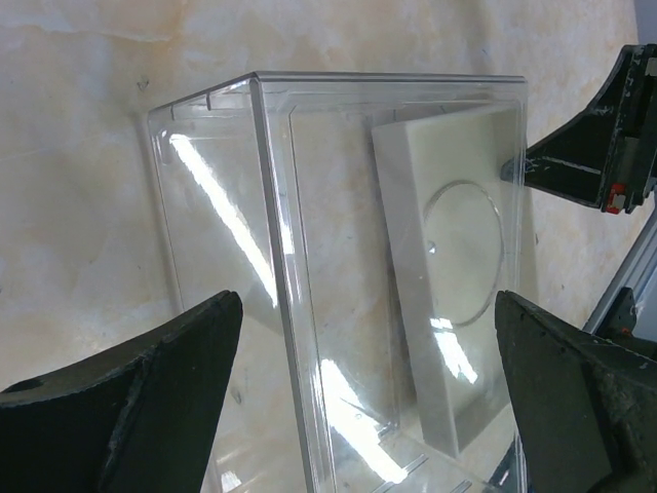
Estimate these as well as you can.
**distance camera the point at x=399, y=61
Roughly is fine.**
0.28 metres.

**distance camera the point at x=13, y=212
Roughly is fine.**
0.18 metres.

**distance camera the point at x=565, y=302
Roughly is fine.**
0.47 metres.

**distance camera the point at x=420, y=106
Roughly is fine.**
0.29 metres.

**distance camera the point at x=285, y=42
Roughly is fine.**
0.24 metres.

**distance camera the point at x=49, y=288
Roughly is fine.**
0.19 metres.

